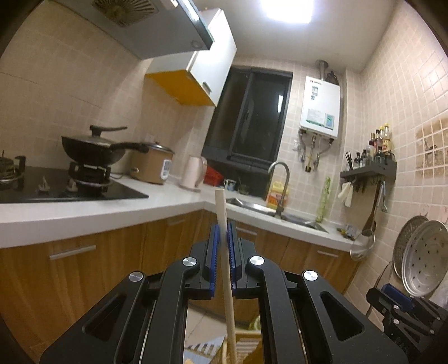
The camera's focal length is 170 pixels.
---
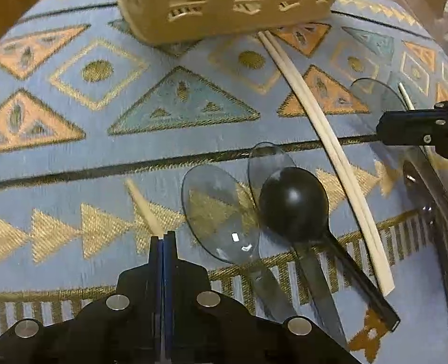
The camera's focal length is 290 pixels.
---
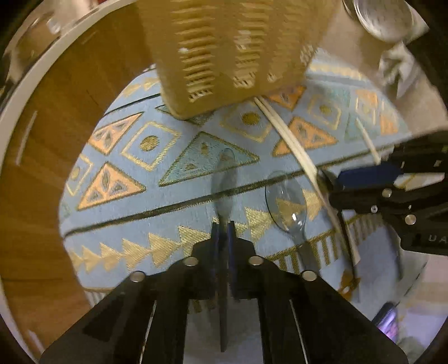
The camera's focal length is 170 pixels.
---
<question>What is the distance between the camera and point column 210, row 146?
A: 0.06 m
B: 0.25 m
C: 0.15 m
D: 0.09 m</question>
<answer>C</answer>
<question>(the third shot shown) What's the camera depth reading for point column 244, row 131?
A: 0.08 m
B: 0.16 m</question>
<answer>B</answer>
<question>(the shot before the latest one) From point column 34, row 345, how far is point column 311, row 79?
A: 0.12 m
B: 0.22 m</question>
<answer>B</answer>
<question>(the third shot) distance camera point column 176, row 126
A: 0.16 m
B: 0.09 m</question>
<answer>A</answer>
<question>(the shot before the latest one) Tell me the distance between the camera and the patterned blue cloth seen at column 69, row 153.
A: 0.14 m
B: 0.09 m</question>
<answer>A</answer>
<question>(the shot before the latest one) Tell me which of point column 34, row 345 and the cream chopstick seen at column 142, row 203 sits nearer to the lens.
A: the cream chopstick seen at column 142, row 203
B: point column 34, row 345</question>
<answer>B</answer>
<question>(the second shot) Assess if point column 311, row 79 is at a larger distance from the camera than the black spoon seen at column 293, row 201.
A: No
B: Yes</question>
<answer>B</answer>
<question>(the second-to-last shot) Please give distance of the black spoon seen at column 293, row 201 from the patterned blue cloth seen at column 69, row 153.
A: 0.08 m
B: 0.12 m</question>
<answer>B</answer>
